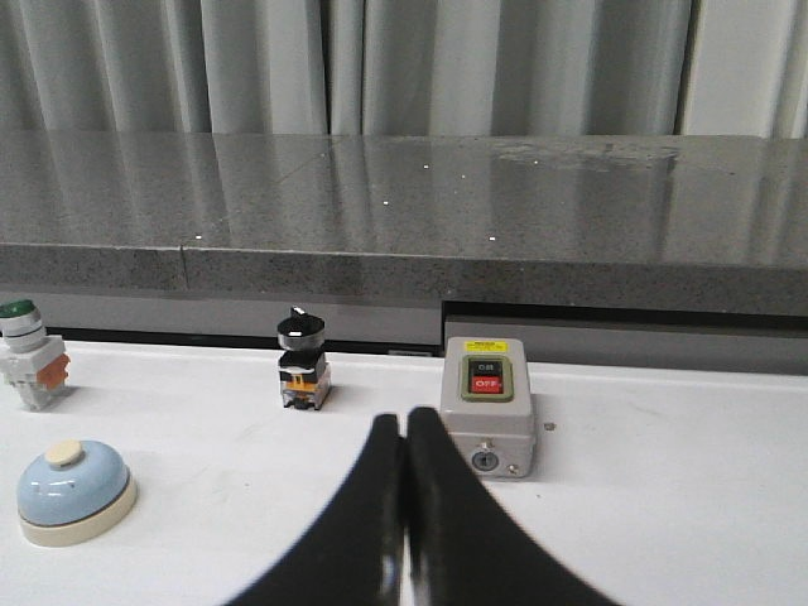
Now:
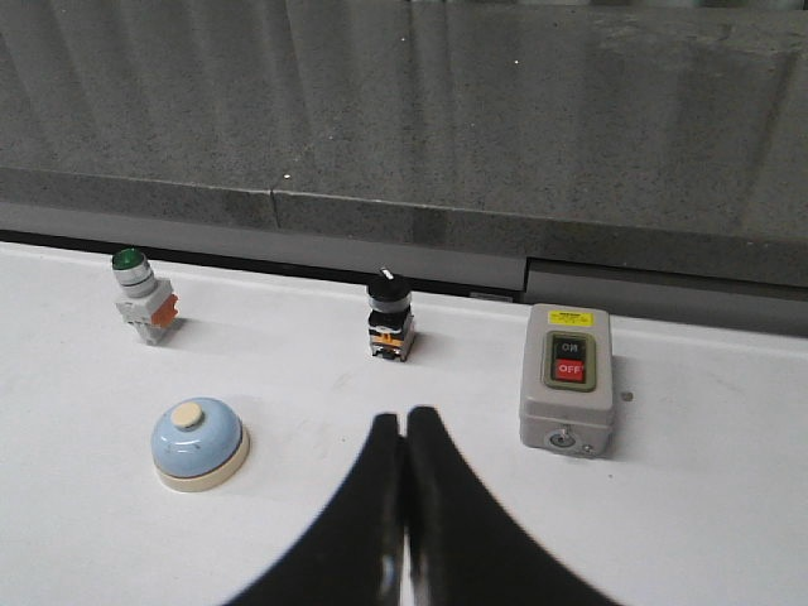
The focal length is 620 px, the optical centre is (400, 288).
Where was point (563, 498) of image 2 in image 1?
hidden
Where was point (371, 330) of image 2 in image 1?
[282, 373]
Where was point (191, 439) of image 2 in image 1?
[66, 479]
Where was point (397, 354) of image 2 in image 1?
[310, 402]
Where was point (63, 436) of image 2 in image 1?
out of view
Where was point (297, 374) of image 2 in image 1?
[199, 428]
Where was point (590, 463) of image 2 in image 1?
[516, 486]
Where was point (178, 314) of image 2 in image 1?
[69, 380]
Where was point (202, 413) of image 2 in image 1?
[82, 452]
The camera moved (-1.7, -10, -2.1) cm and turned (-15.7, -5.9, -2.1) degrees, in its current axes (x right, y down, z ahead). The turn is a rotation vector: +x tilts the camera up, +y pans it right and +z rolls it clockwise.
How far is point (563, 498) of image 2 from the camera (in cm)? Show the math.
In image 1: hidden, so can't triangulate
Depth by eye ≈ 40.0 cm
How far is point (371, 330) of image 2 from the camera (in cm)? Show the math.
In image 1: (282, 373)
Lens distortion: small
With the camera's turn undone = (282, 373) rotated by (15.7, 5.9, 2.1) degrees = (348, 199)
Parallax in y = 199 − 330 = -131 px
Pixels from centre = 199 − 288 = -89 px
Depth = (focal length × move down − pixels from centre × move ahead) ÷ parallax = (620 × (-10) − (-89) × (-2.1)) ÷ (-131) = (-6200 − 186.9) ÷ (-131) = -6386.9 ÷ (-131) = 48.8 cm
